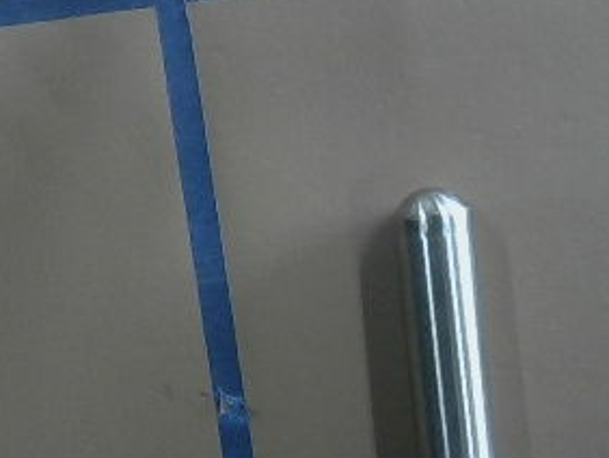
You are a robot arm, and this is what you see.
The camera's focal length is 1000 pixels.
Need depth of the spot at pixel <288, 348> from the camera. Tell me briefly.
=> Approximately 0.324 m.
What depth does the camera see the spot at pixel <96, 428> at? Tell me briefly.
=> 0.328 m, roughly.
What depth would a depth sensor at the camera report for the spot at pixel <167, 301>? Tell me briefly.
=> About 0.323 m from the camera.
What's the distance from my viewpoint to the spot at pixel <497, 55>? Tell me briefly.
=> Roughly 0.312 m.
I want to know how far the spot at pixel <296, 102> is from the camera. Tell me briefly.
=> Maybe 0.315 m.
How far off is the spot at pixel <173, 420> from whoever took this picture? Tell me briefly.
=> The depth is 0.327 m.
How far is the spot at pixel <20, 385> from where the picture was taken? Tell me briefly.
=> Its depth is about 0.327 m.
